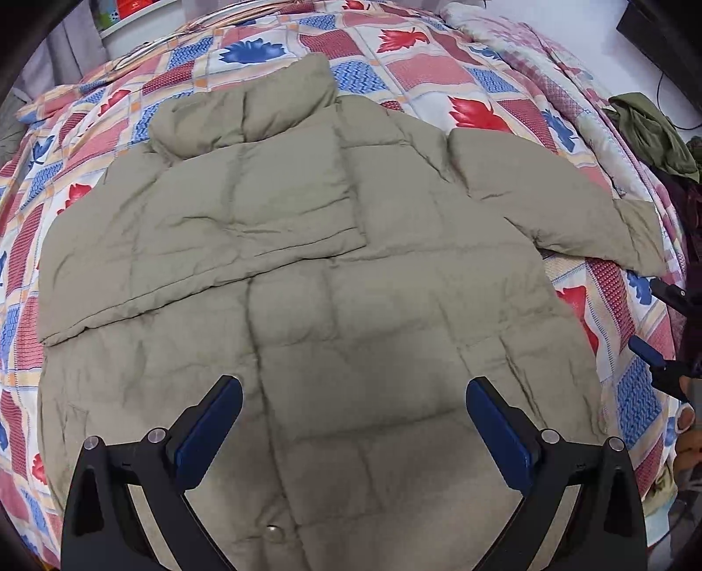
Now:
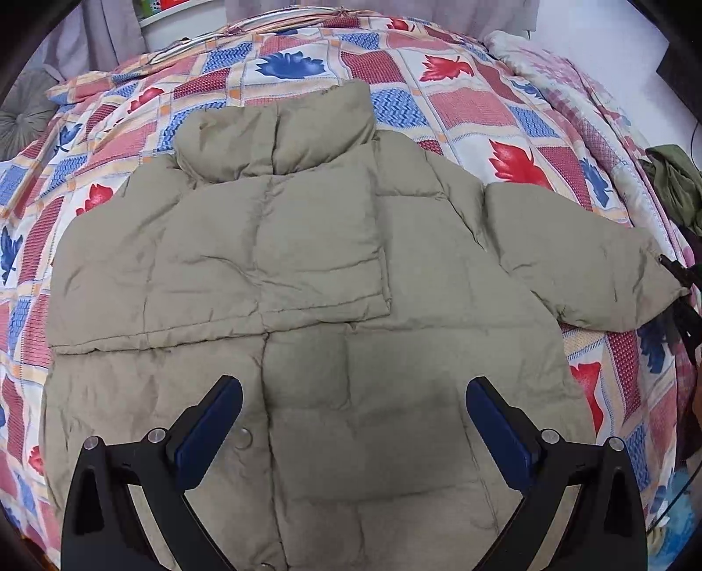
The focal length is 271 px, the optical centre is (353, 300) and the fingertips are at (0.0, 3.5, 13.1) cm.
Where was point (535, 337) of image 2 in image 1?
[514, 258]
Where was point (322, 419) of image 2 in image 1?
[312, 351]
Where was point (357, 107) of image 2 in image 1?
[318, 74]
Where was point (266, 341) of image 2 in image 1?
[250, 283]
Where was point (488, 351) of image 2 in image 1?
[468, 271]
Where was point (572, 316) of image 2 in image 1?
[548, 239]
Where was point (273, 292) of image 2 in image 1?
[253, 239]
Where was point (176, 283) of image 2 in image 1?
[160, 246]
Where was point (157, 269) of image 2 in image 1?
[142, 239]
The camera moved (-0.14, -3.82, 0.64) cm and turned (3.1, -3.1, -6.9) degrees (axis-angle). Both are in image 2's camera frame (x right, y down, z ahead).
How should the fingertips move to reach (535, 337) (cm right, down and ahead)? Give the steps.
Same point in image 1: (514, 258)
Lens distortion: too large to triangulate
Estimated depth: about 18.3 cm
Right of the camera: about 14.8 cm
Down from the camera: about 3.0 cm
From the fingertips = (right, down, depth) - fingertips = (14.8, 3.0, 18.3) - (0.0, 3.5, 13.1) = (14.8, -0.5, 5.2) cm
Between the fingers? no
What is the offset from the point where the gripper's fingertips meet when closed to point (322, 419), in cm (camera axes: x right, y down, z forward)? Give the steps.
Same point in image 1: (312, 351)
Lens distortion: too large to triangulate
Estimated depth: about 16.3 cm
Right of the camera: about -2.0 cm
Down from the camera: about 7.7 cm
From the fingertips = (right, down, depth) - fingertips = (-2.0, 7.7, 16.3) - (0.0, 3.5, 13.1) = (-2.0, 4.2, 3.2) cm
Between the fingers? no
